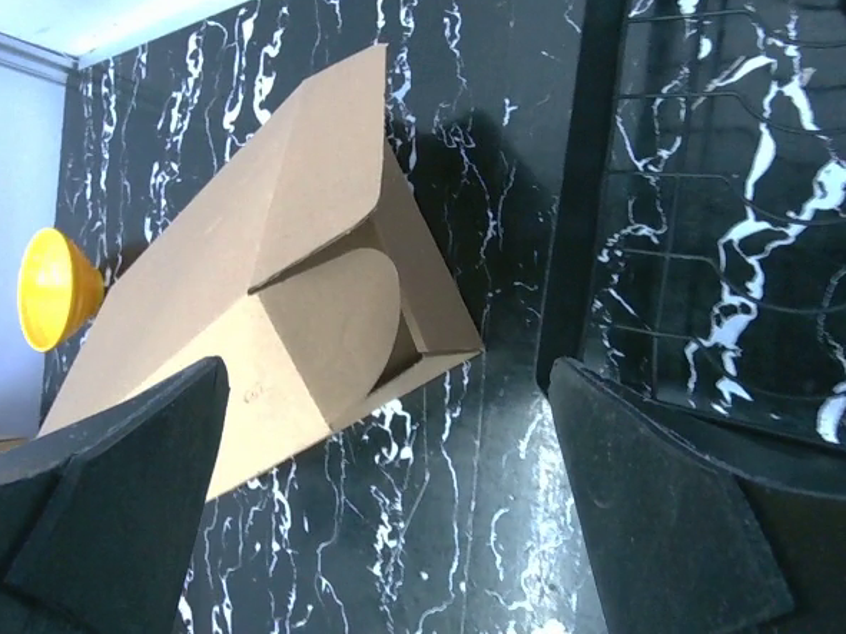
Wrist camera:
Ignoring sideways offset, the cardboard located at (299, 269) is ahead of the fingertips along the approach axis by 6 cm.
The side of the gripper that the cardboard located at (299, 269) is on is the left.
